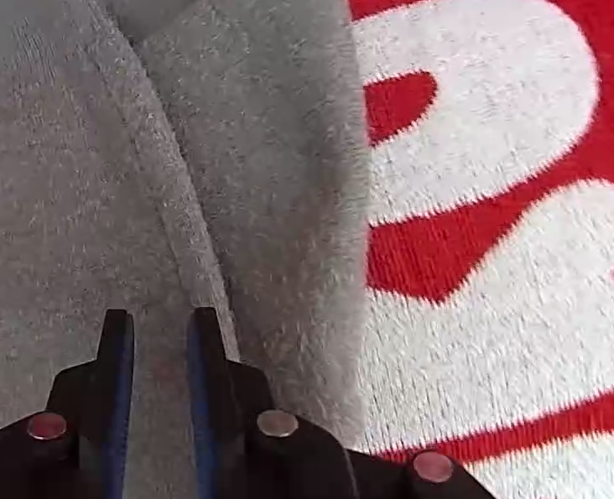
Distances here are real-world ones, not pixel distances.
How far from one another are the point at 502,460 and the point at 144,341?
0.10 m

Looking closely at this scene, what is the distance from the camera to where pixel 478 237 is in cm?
12.7

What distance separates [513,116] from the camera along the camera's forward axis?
12.6 centimetres

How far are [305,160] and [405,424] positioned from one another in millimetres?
69

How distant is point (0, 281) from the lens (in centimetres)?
14.0

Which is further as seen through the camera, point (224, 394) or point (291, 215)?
point (291, 215)

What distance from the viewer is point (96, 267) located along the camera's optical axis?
13.2 centimetres

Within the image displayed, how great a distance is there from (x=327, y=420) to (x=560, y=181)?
0.08 metres

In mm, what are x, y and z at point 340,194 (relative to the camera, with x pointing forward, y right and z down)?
(120, 8, -13)

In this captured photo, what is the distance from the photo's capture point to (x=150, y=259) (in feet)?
0.42

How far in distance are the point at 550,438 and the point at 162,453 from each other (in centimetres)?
10.3

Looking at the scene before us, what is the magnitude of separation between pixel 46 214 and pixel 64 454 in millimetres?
88

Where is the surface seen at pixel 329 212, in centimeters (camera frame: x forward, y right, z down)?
(12.0, 0.5, -0.8)

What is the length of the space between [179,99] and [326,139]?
41 millimetres

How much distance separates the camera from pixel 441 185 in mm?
130

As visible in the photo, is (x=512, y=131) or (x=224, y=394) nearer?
(x=224, y=394)

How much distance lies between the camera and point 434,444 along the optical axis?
128 mm

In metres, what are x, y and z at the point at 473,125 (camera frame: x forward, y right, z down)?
(0.129, 0.045, -0.030)

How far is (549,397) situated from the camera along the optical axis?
122 millimetres

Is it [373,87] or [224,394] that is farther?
[373,87]

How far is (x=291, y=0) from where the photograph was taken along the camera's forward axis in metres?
0.12
